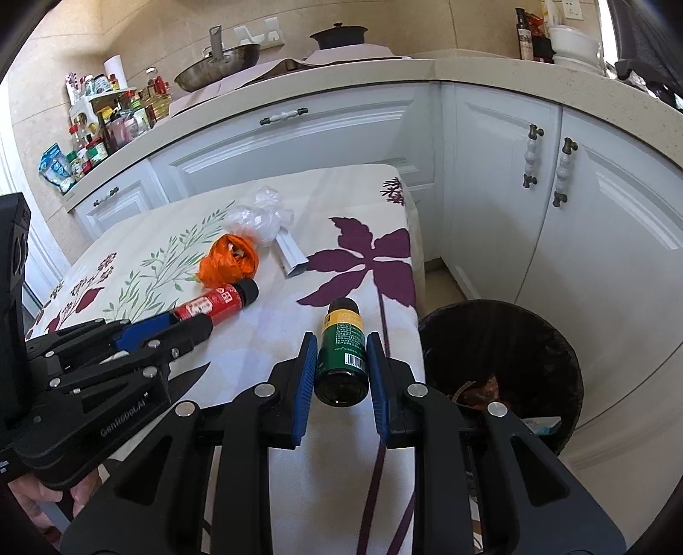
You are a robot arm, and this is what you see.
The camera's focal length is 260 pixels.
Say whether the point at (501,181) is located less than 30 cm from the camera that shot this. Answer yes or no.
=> No.
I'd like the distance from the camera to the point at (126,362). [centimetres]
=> About 8.2 cm.
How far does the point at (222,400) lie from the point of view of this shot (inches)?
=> About 5.4 in.
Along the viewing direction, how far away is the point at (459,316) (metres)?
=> About 0.370 m.
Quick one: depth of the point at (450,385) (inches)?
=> About 15.8 in.
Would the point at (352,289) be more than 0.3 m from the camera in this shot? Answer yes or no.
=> No.
